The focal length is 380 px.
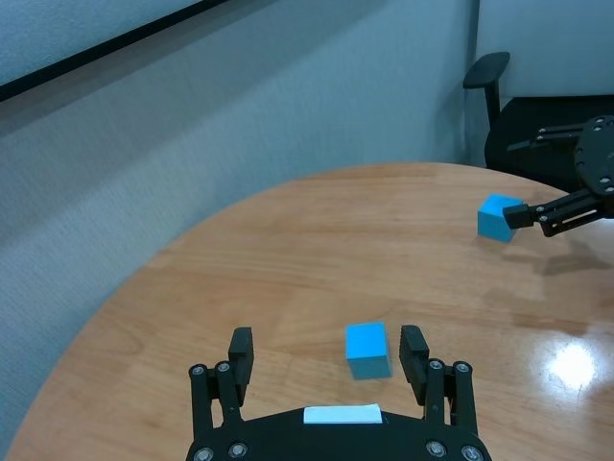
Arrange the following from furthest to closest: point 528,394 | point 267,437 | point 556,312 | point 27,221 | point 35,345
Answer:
point 35,345, point 27,221, point 556,312, point 528,394, point 267,437

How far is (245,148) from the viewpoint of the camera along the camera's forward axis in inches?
23.68

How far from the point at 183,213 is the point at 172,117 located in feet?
0.435

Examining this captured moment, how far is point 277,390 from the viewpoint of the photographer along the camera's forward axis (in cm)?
30.8

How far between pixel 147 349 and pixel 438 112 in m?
1.072

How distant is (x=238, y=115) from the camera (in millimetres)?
578

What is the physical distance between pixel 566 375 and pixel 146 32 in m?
0.512

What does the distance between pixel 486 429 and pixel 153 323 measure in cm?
33.3

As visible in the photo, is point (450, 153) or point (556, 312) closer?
point (556, 312)

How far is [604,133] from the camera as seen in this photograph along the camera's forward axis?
0.925ft

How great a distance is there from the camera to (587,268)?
0.310 m

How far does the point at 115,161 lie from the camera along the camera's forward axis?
1.489ft

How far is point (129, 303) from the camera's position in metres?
0.452

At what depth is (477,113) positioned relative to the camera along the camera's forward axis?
4.276 feet

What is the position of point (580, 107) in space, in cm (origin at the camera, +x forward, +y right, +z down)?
(106.3, 79.3, -36.3)

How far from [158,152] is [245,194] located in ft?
0.541

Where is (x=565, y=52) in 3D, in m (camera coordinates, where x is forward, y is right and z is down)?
(1.050, 0.740, -0.512)

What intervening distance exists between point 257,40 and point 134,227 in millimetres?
335

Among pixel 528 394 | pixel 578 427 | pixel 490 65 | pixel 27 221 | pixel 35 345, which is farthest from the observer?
pixel 490 65

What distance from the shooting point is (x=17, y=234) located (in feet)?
1.290

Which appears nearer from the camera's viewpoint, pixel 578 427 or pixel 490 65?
pixel 578 427

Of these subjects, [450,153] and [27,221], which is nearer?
[27,221]

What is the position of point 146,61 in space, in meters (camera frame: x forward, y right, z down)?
(0.456, -0.191, -0.210)
